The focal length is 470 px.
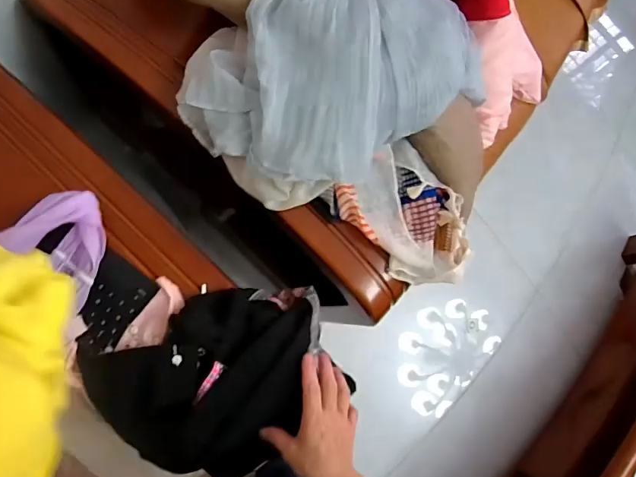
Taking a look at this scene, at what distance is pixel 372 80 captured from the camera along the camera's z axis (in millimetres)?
531

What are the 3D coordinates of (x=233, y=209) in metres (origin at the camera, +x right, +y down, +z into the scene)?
(-0.172, -0.060, 0.952)

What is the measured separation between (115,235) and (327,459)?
1.212ft

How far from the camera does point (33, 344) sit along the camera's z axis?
0.301 metres

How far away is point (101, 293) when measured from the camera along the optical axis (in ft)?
1.738

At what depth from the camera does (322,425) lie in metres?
0.474

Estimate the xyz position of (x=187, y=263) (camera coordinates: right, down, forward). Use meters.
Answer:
(-0.162, 0.031, 0.564)

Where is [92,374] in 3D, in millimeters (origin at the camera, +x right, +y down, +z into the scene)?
(-266, 166, 500)

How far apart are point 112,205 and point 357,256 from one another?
12.86 inches

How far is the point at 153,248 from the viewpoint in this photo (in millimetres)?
556

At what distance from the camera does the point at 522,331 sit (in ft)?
4.231

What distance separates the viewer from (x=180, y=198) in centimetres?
122.0

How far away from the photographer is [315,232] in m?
0.610

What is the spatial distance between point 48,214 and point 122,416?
264mm

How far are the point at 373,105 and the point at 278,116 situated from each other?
0.114 meters

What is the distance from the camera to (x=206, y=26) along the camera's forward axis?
27.63 inches
